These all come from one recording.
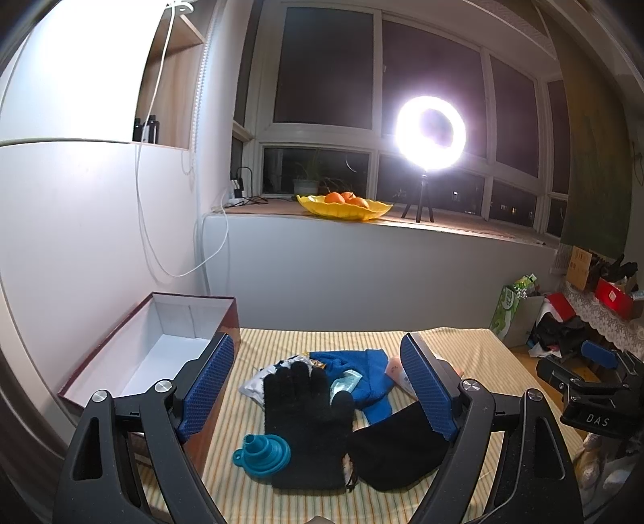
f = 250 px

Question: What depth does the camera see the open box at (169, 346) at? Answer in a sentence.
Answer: The range from the camera to the open box at (169, 346) is 16.7 in.

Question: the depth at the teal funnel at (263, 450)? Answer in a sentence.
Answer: The range from the camera to the teal funnel at (263, 450) is 8.5 in.

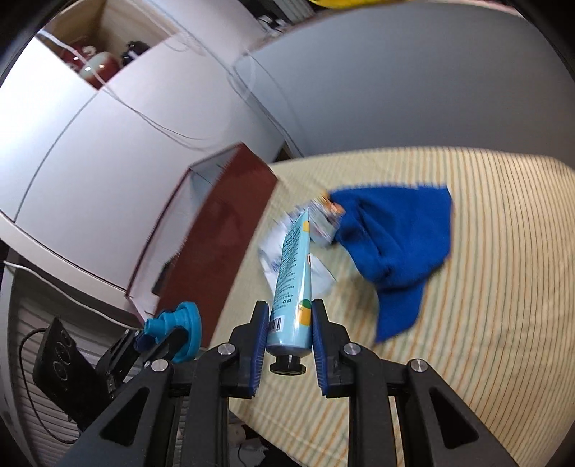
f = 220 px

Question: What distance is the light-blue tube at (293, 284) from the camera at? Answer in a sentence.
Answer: The image puts the light-blue tube at (293, 284) at a depth of 4.7 in.

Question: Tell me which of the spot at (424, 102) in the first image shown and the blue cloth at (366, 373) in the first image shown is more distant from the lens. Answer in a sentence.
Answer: Of the spot at (424, 102) in the first image shown and the blue cloth at (366, 373) in the first image shown, the one sitting further away is the spot at (424, 102) in the first image shown.

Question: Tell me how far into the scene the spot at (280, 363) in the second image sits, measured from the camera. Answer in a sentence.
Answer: From the look of it, the spot at (280, 363) in the second image is 4.0 in from the camera.

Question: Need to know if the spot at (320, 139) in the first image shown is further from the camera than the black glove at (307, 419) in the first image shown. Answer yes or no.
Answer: yes

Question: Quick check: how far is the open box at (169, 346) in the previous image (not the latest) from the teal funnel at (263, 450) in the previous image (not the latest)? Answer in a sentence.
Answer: Measured in 3D, the distance from the open box at (169, 346) in the previous image (not the latest) to the teal funnel at (263, 450) in the previous image (not the latest) is 12.7 in.

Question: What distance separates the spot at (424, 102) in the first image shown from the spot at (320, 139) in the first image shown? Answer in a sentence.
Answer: The real-world distance between the spot at (424, 102) in the first image shown and the spot at (320, 139) in the first image shown is approximately 29.0 in.

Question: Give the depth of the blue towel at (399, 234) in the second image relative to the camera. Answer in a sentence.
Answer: The blue towel at (399, 234) in the second image has a depth from the camera of 8.1 in.

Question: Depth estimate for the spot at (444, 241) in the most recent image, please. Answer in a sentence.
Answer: Along the camera's viewing axis, the spot at (444, 241) in the most recent image is 7.0 in out.

